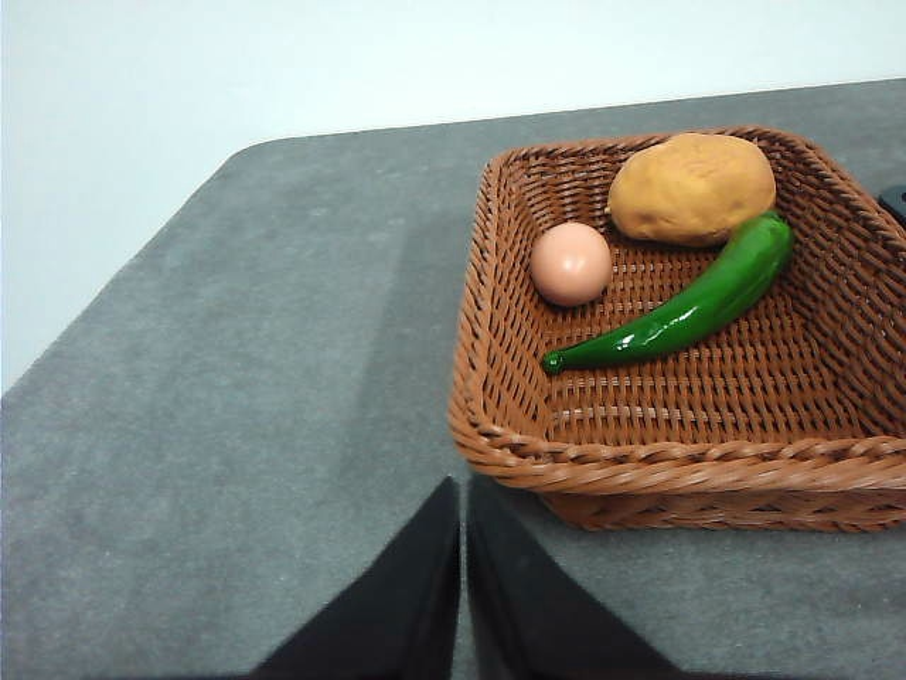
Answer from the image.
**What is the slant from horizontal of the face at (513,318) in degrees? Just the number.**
67

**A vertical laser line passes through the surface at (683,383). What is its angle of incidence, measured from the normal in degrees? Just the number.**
3

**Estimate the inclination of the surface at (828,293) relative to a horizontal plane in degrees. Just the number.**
66

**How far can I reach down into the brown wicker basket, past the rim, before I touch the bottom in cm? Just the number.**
5.2

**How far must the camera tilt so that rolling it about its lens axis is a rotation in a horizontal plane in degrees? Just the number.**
55

